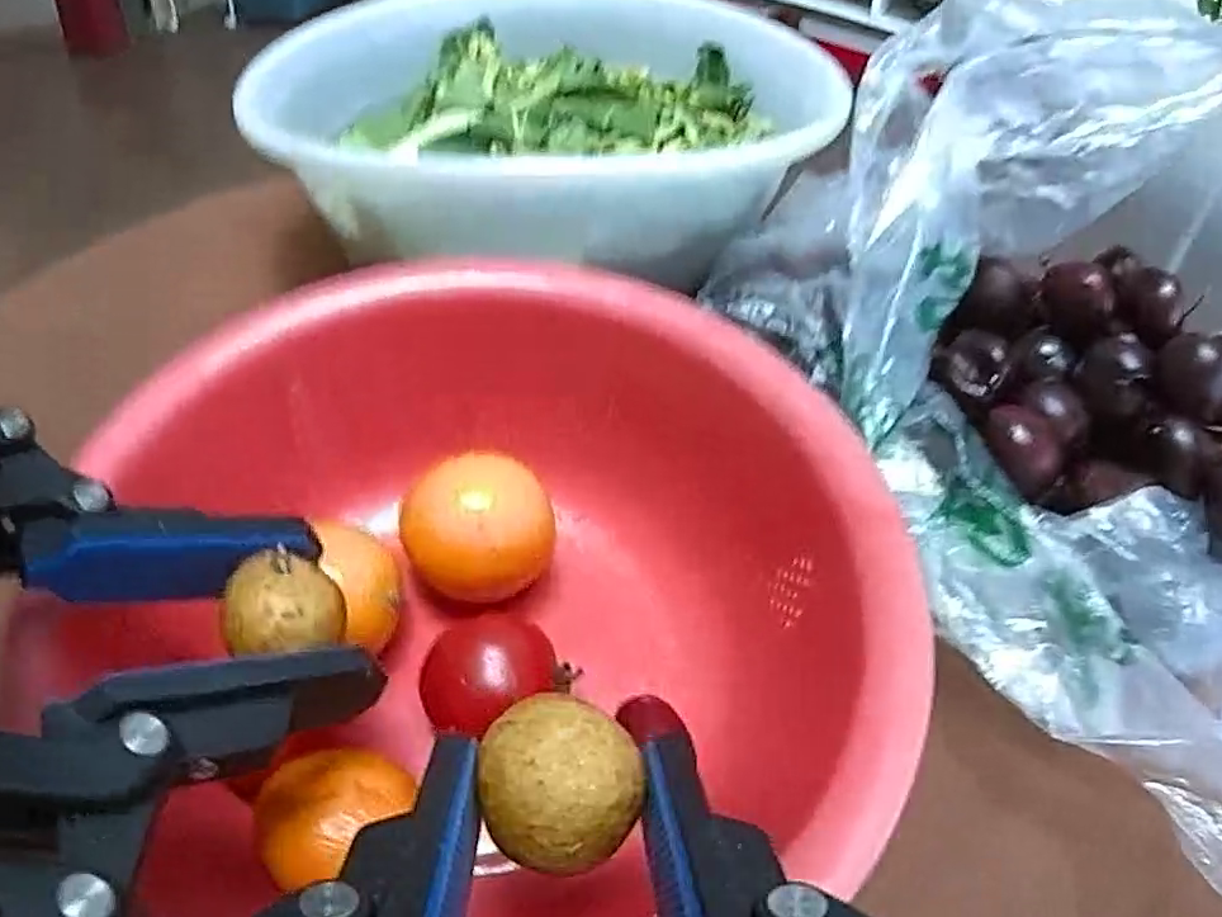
If the robot picked up the red bowl @ column 734, row 571, it would carry it to the big orange @ column 474, row 514 by moving it to the left in the frame.
If the robot picked up the red bowl @ column 734, row 571, it would carry it to the red fruit @ column 488, row 663 by moving it to the left in the frame.
Vertical direction in the photo, the big orange @ column 474, row 514 to the red fruit @ column 488, row 663: down.
